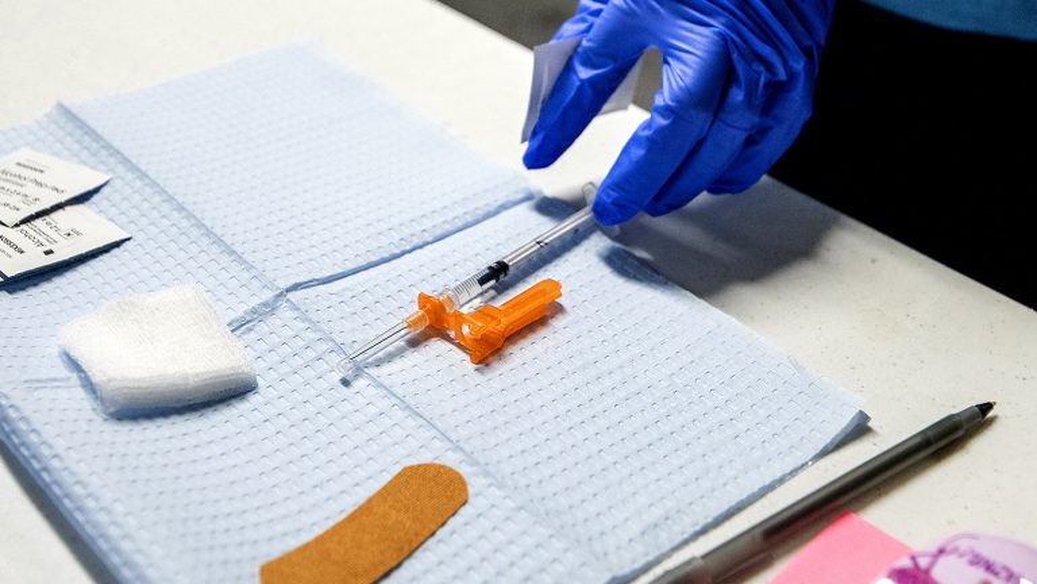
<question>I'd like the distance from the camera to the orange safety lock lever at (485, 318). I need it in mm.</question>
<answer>453</answer>
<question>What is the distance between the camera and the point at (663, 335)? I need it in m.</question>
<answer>0.464</answer>
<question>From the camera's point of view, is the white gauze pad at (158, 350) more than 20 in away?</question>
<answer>no</answer>
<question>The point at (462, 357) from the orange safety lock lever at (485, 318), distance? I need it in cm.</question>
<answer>1.4</answer>
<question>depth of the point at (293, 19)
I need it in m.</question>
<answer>0.629</answer>
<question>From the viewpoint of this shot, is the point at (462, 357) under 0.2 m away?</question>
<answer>no</answer>
